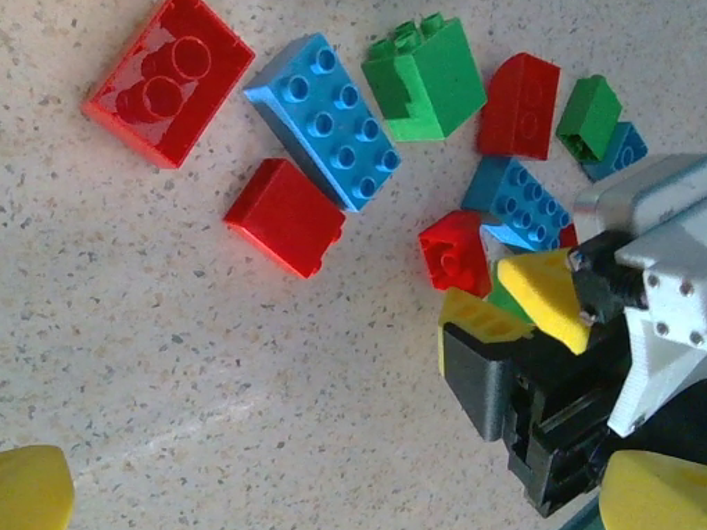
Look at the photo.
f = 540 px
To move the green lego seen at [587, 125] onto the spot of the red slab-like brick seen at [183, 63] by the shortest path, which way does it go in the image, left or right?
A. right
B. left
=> B. left
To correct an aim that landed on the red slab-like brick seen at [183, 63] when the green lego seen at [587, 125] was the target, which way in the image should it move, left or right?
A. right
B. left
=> A. right
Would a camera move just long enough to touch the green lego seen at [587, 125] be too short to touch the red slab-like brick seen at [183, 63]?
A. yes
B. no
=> B. no
